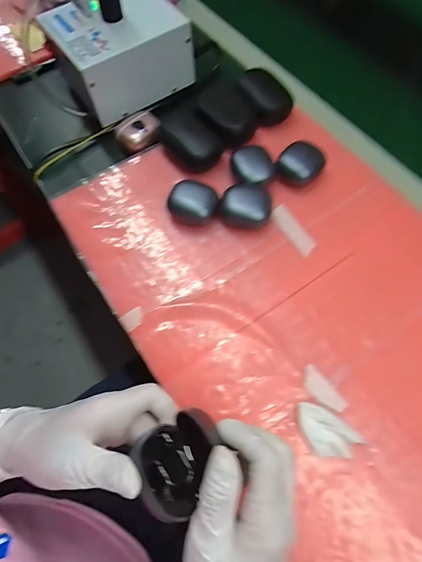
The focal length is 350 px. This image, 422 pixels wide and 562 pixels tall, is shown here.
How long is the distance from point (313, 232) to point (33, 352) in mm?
1062

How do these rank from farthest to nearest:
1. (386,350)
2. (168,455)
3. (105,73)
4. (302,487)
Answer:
(105,73) > (386,350) > (302,487) > (168,455)

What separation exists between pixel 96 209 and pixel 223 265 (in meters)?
0.17

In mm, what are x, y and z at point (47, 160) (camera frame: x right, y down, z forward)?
(-212, -157, 454)

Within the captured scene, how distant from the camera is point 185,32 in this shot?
43.0 cm

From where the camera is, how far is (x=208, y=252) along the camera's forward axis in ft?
1.28

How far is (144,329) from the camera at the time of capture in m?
0.36

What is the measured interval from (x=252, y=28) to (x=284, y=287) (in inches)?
58.15

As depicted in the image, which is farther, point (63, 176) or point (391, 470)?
point (63, 176)

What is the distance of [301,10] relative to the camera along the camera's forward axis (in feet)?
4.20

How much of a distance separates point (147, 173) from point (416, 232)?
12.69 inches

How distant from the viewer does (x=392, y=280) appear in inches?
14.51

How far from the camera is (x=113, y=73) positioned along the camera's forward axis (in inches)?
16.50

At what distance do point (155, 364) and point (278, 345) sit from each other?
12.3cm

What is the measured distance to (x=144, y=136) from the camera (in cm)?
45.3

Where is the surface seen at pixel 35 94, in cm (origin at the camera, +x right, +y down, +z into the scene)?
(-26.2, -27.8, 51.8)

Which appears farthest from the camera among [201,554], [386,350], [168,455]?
[386,350]

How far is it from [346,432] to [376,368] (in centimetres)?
7.0

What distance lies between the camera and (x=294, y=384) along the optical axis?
1.075 ft

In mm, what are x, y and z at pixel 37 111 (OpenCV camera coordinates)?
(-249, -244, 500)

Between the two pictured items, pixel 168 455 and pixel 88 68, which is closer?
pixel 168 455

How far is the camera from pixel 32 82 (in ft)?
1.73
